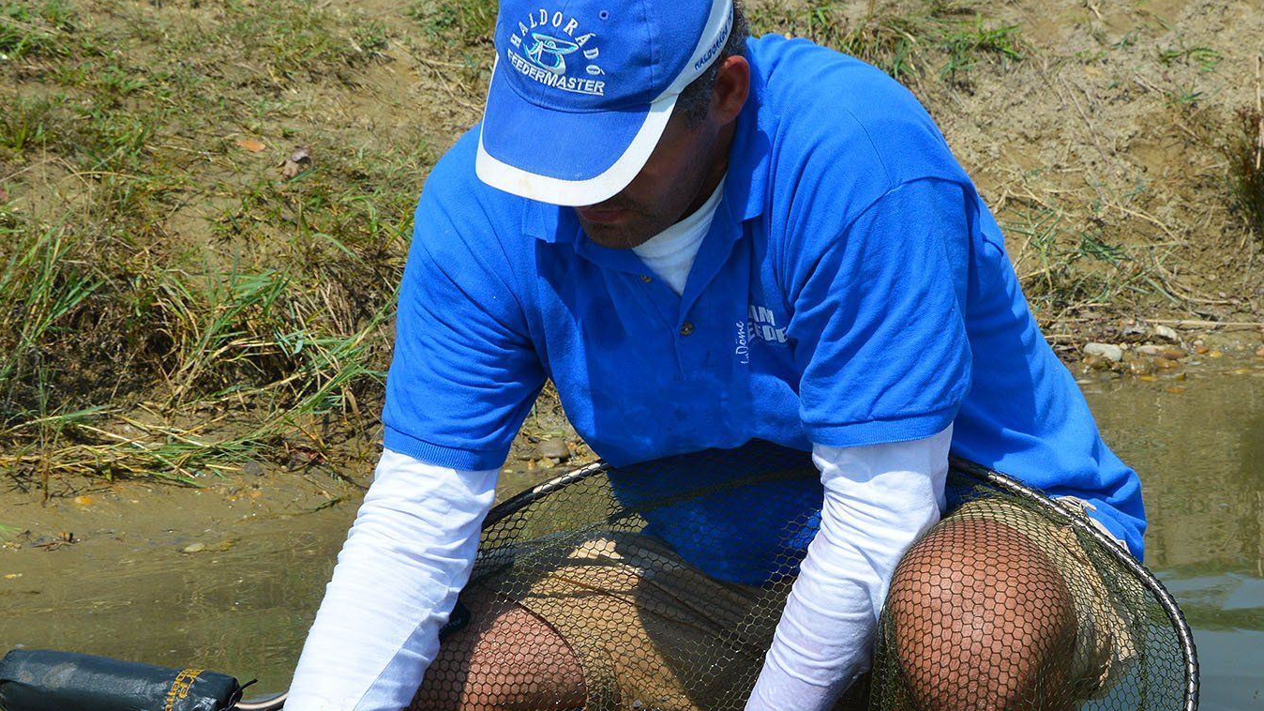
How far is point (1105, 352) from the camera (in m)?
6.098
